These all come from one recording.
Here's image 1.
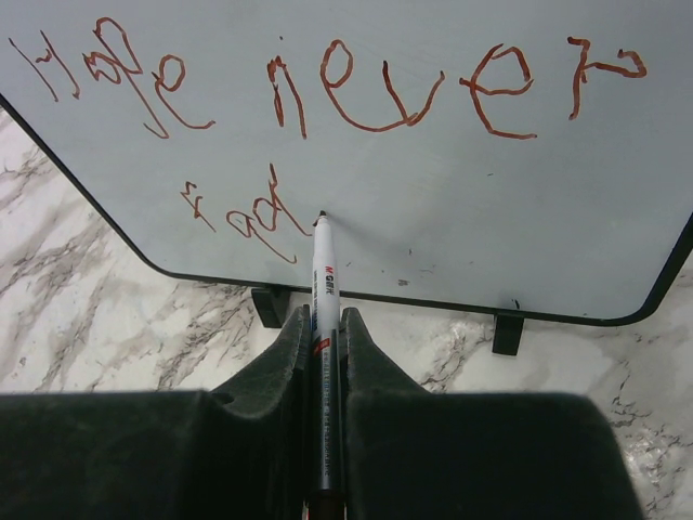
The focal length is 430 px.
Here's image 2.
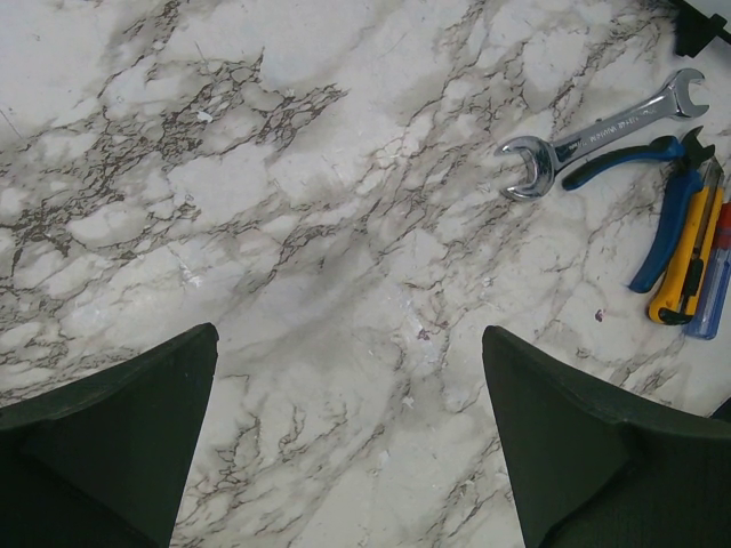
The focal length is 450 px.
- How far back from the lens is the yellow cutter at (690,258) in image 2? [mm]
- The distance between the lens and the yellow cutter at (690,258) in image 2 is 362 millimetres.
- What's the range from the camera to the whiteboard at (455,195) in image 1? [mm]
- From where the picture was taken, the whiteboard at (455,195) in image 1 is about 167 millimetres away.
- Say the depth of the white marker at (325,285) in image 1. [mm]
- Along the camera's viewing axis, the white marker at (325,285) in image 1 is 157 millimetres out.
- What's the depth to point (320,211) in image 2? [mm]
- Point (320,211) in image 2 sits 287 millimetres from the camera.
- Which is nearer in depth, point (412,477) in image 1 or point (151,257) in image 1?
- Comparing point (412,477) in image 1 and point (151,257) in image 1, the smaller distance from the camera belongs to point (412,477) in image 1.
